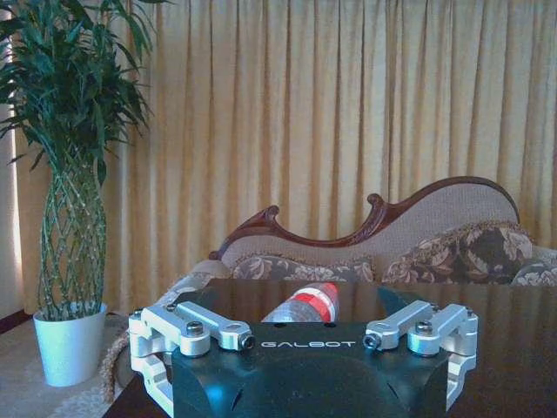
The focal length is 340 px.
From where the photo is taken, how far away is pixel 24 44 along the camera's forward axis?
1.56 meters

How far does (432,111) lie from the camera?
238.0 centimetres

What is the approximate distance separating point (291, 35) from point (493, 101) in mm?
1475

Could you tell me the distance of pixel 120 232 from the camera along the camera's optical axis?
7.746 ft

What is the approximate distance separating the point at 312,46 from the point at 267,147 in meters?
0.74

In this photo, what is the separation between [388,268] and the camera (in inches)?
64.64

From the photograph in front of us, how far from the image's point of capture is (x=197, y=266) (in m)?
1.77

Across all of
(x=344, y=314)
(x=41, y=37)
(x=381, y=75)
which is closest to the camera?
(x=344, y=314)

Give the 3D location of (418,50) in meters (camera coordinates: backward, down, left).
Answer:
(-2.336, -1.115, -0.944)

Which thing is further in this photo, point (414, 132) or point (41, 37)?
point (414, 132)

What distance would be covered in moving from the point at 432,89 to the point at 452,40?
356 mm

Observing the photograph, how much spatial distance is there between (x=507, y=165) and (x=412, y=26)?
1175mm

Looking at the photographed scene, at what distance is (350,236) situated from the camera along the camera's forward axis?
1887mm

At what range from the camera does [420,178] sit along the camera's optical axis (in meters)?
2.43

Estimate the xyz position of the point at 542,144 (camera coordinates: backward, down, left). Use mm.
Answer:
(-2365, -476, -1823)

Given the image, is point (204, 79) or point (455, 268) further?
point (204, 79)

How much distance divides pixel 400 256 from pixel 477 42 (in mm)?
1713

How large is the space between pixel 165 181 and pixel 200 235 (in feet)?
1.47

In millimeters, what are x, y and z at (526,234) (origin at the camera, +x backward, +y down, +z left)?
(-1607, 101, -1165)

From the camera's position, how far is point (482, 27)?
7.674 ft

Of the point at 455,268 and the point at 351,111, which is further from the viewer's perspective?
the point at 351,111

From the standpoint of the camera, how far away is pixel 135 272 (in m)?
2.41

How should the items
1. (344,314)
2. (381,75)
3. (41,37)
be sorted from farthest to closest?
(381,75) > (41,37) > (344,314)
